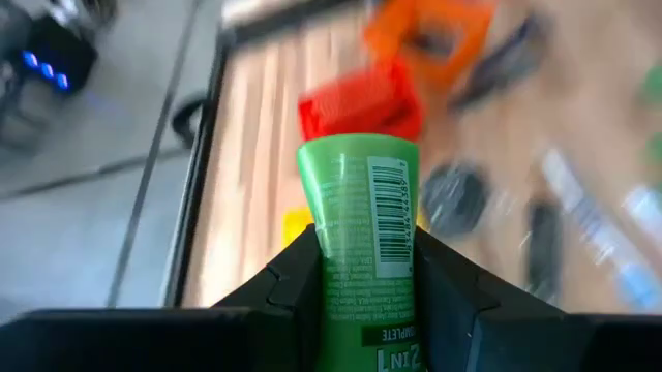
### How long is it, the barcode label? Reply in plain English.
Measured end to end, the barcode label is approximately 0.032 m.

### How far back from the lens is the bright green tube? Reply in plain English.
From the viewpoint of this photo, the bright green tube is 0.089 m away.

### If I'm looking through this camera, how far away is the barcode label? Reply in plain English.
The photo places the barcode label at a depth of 0.090 m.

